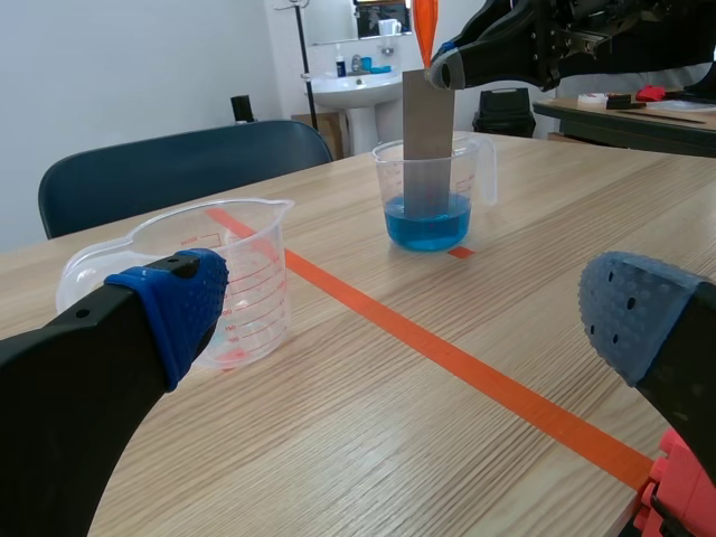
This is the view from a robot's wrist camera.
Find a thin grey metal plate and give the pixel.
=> x=425, y=134
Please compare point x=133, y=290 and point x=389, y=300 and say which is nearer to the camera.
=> point x=133, y=290
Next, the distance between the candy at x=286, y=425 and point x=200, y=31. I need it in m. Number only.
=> No candy in this image
